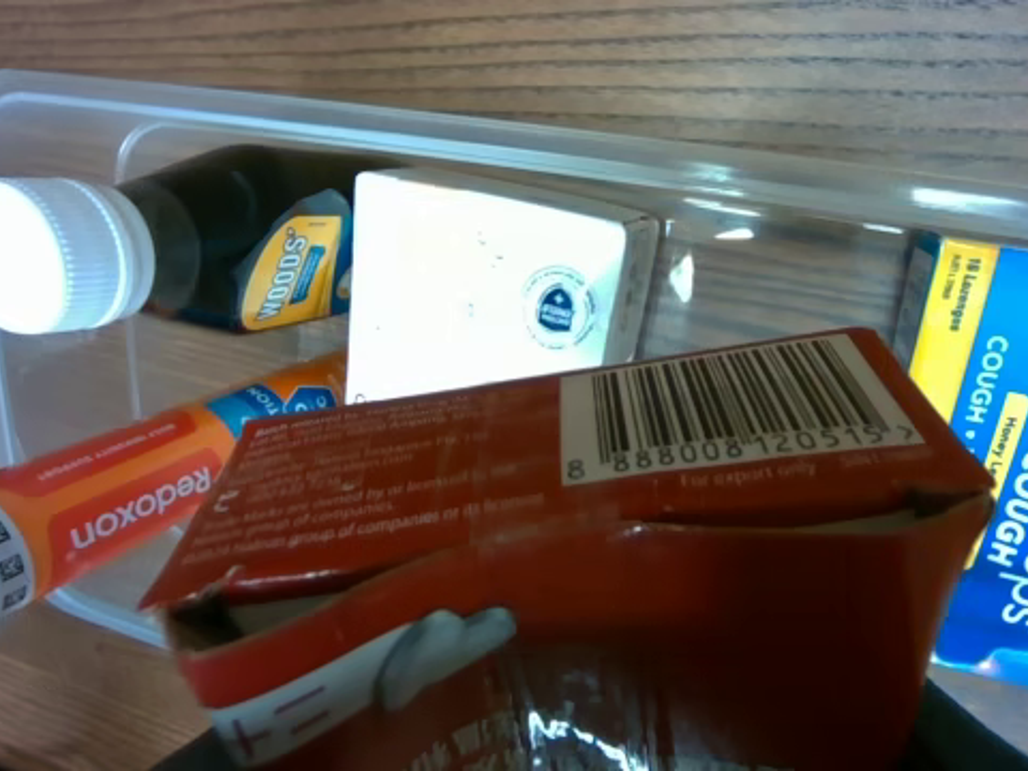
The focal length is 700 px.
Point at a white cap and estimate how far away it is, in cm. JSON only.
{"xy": [52, 245], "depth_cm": 12.7}
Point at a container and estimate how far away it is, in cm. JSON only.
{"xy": [780, 264], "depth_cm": 20.3}
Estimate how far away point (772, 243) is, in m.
0.202
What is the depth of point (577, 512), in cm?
6.0
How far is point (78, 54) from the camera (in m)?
0.251
